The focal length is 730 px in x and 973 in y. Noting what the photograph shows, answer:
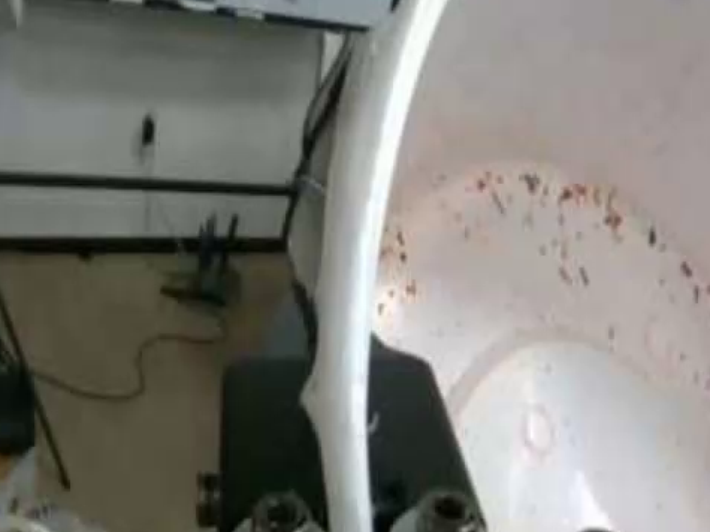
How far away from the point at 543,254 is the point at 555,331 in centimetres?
1.8

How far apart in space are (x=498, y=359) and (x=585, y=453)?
0.03 metres

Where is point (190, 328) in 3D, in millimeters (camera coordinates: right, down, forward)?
(-650, 182, 2806)

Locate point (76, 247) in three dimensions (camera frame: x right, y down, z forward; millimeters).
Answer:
(-1126, -61, 2832)

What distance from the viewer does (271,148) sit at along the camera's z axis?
3.19m

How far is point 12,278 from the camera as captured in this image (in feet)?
8.68

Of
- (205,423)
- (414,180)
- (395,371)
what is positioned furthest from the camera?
(205,423)

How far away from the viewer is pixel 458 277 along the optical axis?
0.21m

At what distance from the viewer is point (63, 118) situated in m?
2.64

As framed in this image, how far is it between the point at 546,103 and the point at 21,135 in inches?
105.81

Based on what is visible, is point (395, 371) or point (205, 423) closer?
point (395, 371)

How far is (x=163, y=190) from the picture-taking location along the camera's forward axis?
115.45 inches

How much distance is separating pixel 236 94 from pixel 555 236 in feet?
9.47

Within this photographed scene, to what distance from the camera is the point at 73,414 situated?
2194 mm

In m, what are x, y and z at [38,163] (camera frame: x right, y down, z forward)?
(-1.195, -0.294, 2.632)

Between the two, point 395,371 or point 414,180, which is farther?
point 414,180

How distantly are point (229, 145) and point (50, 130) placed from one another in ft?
2.48

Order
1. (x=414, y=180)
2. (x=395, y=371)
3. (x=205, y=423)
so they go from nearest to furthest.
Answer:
(x=395, y=371)
(x=414, y=180)
(x=205, y=423)

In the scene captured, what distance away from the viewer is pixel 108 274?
114.32 inches

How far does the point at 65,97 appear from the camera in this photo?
8.587ft

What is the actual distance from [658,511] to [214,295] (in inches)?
113.48

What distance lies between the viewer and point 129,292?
285.4cm
